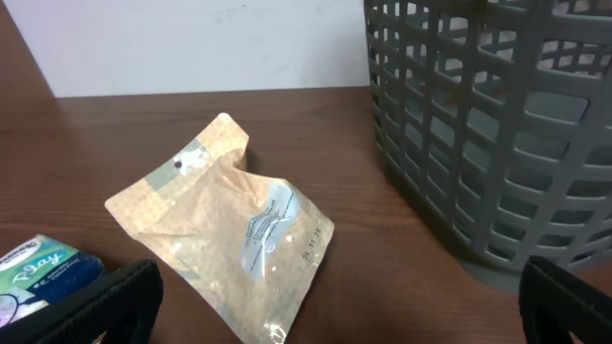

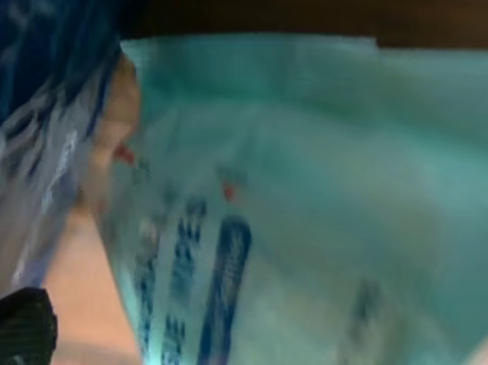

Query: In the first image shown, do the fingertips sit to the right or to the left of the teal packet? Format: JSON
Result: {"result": "right"}
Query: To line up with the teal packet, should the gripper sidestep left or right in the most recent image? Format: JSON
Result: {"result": "right"}
